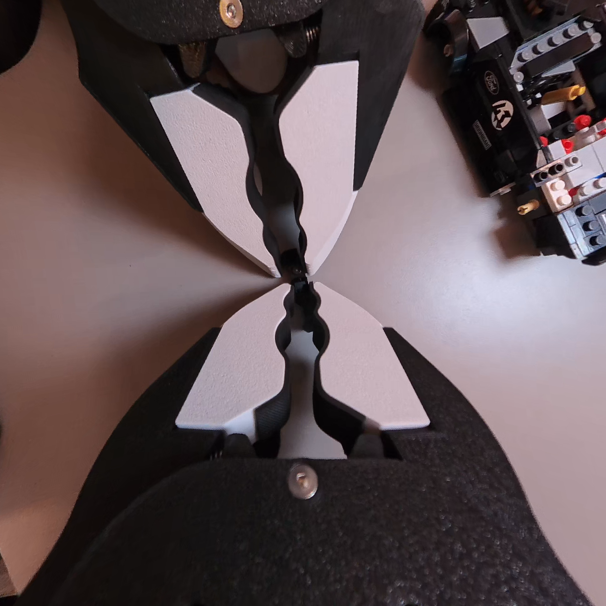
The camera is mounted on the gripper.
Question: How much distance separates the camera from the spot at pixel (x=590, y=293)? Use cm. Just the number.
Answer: 15.3

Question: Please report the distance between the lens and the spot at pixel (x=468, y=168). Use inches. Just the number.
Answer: 6.0

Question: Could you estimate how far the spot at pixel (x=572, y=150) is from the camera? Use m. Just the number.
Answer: 0.126

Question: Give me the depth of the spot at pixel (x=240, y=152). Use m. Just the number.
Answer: 0.093

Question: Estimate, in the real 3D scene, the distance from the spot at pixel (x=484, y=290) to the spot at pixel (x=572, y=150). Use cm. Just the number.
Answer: 7.8

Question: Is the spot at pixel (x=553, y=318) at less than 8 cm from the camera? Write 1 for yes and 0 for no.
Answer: 0

